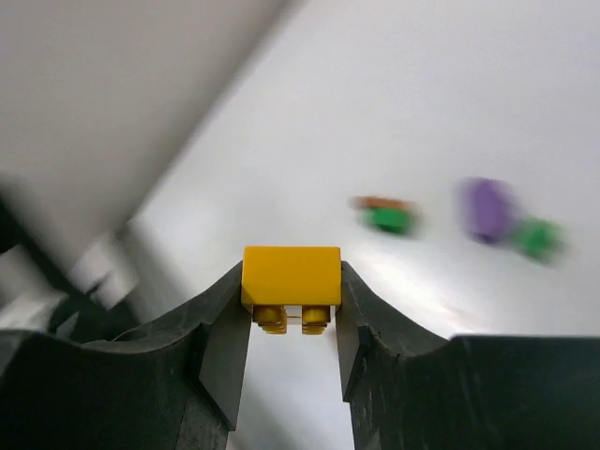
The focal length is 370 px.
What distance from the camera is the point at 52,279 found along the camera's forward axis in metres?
0.259

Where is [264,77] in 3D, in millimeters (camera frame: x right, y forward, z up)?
(-80, 675, 267)

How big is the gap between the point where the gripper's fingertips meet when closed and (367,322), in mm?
68

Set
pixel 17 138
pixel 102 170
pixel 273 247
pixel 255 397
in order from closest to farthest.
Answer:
1. pixel 273 247
2. pixel 255 397
3. pixel 17 138
4. pixel 102 170

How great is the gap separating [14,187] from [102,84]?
0.774 feet

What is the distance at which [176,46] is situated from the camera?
2.332 feet

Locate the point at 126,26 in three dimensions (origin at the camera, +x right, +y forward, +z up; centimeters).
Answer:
(-32.2, 64.3, 34.6)

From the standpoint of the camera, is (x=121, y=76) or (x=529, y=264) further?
(x=121, y=76)

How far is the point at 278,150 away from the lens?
1.907 ft

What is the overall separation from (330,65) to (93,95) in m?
0.428

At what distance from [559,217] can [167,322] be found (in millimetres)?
386

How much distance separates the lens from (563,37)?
1.378 ft

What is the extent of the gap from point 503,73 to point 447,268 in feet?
0.823

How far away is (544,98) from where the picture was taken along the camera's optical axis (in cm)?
40.4

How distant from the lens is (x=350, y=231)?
1.520 ft

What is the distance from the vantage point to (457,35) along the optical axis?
49.5 cm

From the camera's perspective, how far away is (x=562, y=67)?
0.407m

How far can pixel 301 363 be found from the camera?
0.430m

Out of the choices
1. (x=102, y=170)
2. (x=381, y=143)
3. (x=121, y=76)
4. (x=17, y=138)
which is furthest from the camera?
(x=102, y=170)

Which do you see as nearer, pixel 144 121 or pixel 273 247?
pixel 273 247

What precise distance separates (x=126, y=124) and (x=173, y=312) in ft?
2.403

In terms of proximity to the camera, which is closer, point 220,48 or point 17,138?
point 17,138

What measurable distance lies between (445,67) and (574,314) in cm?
33.5

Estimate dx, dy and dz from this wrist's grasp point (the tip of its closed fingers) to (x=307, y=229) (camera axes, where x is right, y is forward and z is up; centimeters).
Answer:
(0.5, 34.7, 1.0)

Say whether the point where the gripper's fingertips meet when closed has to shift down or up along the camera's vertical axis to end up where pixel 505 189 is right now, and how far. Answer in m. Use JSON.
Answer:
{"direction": "up", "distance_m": 0.054}

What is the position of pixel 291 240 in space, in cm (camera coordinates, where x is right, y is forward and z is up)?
(-2.3, 50.3, -2.5)

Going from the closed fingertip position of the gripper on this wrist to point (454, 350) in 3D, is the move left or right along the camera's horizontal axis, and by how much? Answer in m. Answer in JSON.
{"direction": "right", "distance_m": 0.019}
